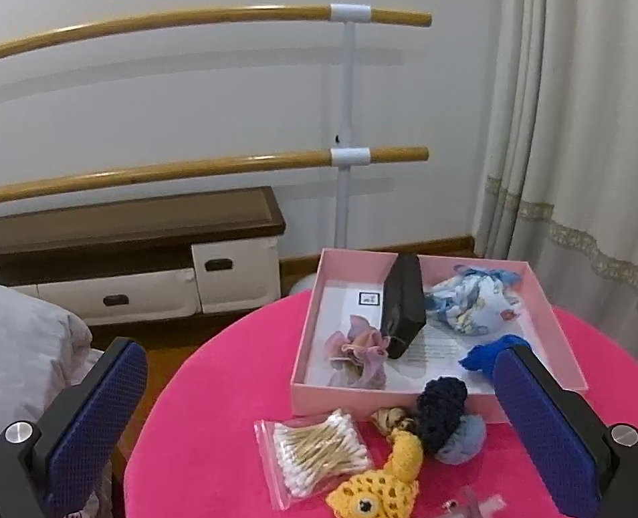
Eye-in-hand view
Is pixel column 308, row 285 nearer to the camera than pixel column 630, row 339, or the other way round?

pixel column 630, row 339

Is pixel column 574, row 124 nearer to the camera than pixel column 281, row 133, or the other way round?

pixel column 574, row 124

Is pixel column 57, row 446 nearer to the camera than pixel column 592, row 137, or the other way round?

pixel column 57, row 446

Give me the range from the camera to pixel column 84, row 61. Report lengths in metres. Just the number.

1.209

